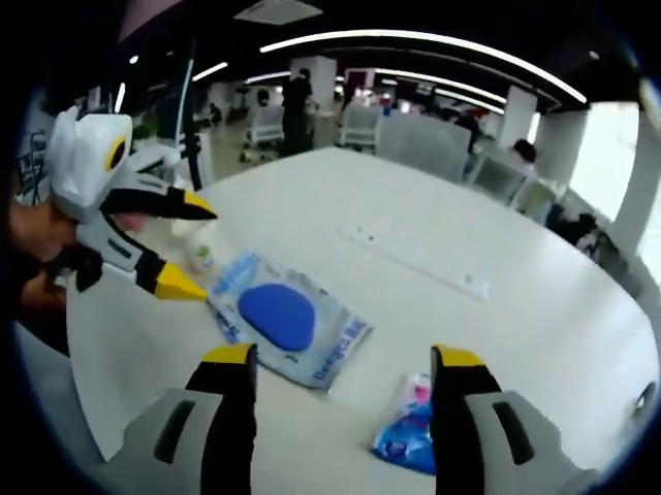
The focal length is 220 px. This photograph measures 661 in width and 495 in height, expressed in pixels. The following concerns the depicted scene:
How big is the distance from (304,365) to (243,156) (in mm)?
3735

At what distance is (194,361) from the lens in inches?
7.57

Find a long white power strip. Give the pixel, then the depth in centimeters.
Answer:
(413, 263), 36.3 centimeters

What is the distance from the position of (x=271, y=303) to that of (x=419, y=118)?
1137 millimetres

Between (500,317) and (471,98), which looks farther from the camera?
(471,98)

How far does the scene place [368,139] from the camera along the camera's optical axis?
2518 millimetres

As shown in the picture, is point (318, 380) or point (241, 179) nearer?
point (318, 380)

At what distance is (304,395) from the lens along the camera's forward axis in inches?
7.39

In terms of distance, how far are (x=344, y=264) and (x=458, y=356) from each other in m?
0.27

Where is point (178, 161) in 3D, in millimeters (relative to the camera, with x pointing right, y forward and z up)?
(-269, 269, 150)

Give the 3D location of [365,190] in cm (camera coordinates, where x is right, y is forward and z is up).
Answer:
(7.0, 59.1, 16.9)

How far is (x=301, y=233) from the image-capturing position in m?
0.40

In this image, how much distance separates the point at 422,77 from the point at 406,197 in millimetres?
4857

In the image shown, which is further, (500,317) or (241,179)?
(241,179)

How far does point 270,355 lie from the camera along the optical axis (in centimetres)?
21.3

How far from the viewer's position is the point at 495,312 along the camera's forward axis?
0.928 feet

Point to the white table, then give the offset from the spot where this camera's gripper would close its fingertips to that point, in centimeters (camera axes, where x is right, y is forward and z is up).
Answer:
(485, 310), offset (22.3, 15.9, -4.1)

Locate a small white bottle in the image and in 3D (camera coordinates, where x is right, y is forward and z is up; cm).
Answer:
[199, 245], at (-19.9, 26.6, 0.7)

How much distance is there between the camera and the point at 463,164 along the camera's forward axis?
2.976ft

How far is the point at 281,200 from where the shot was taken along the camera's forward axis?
0.50 meters
